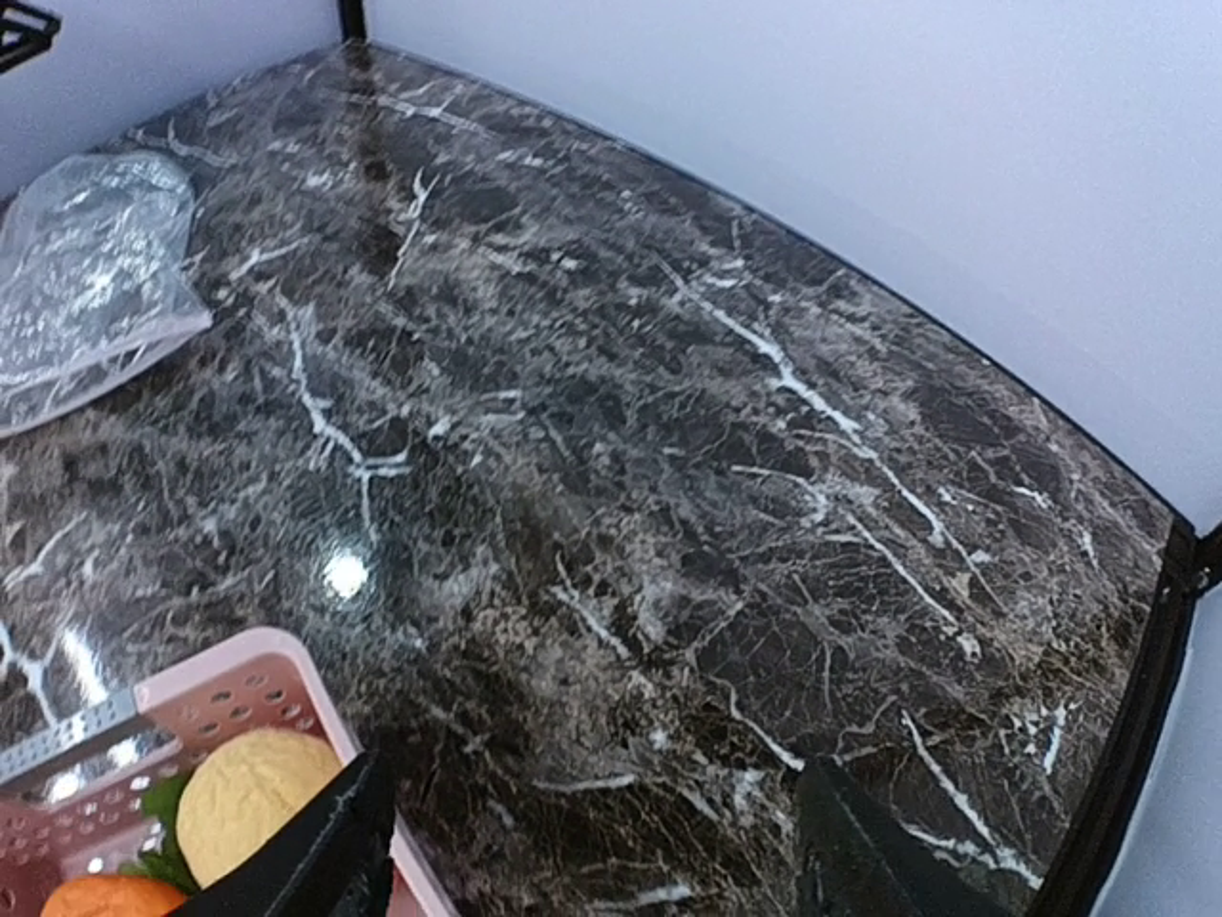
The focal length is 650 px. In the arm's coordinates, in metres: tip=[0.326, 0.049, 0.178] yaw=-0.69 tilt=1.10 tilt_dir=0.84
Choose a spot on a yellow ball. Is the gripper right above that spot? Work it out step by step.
Yellow ball: at (249, 786)
Where the gripper would land: (566, 849)
Gap right in the picture ≈ -0.102 m
Gap up in the picture ≈ 0.005 m
Picture right, in the arm's axes = (cos(yaw), sin(yaw)) = (cos(-0.69), sin(-0.69)) = (0.771, -0.637)
Picture up, in the arm's axes = (-sin(yaw), cos(yaw)) = (0.637, 0.771)
Move = gap right · picture right + gap up · picture up = -0.102 · (0.771, -0.637) + 0.005 · (0.637, 0.771) = (-0.075, 0.069) m
Target = tip + move = (0.326, 0.049) + (-0.075, 0.069) = (0.251, 0.118) m
Length of the move = √((-0.075)² + 0.069²) = 0.102 m
Lined up (within 0.02 m)? 0.102 ≥ 0.02, so no
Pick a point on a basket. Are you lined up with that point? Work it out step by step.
Basket: at (191, 713)
Where the gripper would land: (566, 849)
Gap right in the picture ≈ -0.133 m
Gap up in the picture ≈ 0.028 m
Picture right, in the arm's axes = (cos(yaw), sin(yaw)) = (cos(-0.69), sin(-0.69)) = (0.771, -0.637)
Picture up, in the arm's axes = (-sin(yaw), cos(yaw)) = (0.637, 0.771)
Move = gap right · picture right + gap up · picture up = -0.133 · (0.771, -0.637) + 0.028 · (0.637, 0.771) = (-0.085, 0.106) m
Target = tip + move = (0.326, 0.049) + (-0.085, 0.106) = (0.241, 0.155) m
Length of the move = √((-0.085)² + 0.106²) = 0.136 m
Lined up (within 0.02 m)? 0.136 ≥ 0.02, so no
